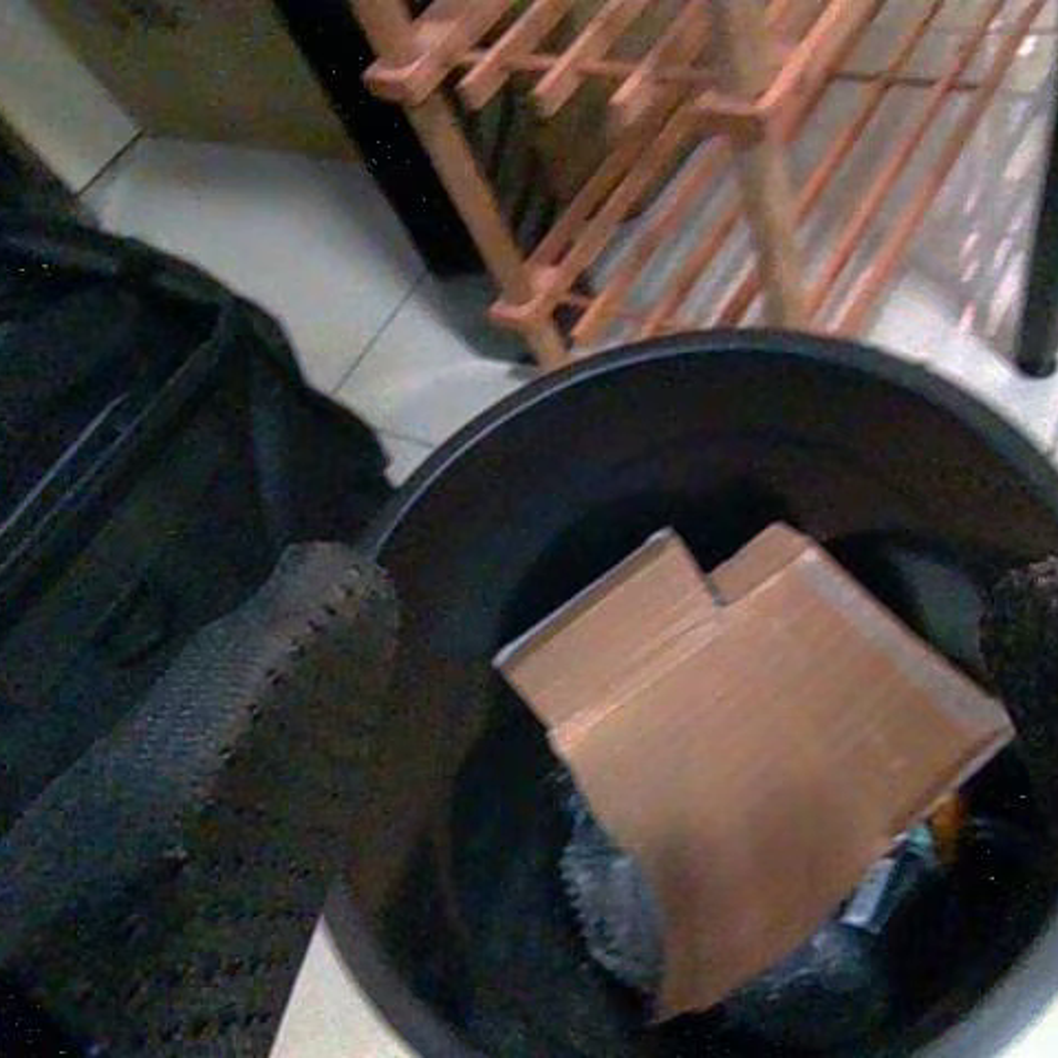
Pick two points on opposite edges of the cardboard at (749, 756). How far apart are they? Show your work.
Physical size ≈ 15.7 cm
Opposite edges: (608, 572), (851, 889)
Size in pixels = √((851 − 608)² + (889 − 572)²) = 399 px
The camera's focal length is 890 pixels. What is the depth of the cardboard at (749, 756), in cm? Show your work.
Distance = focal length × physical size ÷ size in pixels = 890 × 15.7 ÷ 399 = 35.0 cm
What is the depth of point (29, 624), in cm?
39.7
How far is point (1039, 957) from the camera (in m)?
0.190
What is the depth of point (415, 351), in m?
0.726
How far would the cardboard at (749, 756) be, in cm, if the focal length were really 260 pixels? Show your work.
Distance = focal length × physical size ÷ size in pixels = 260 × 15.7 ÷ 399 = 10.2 cm
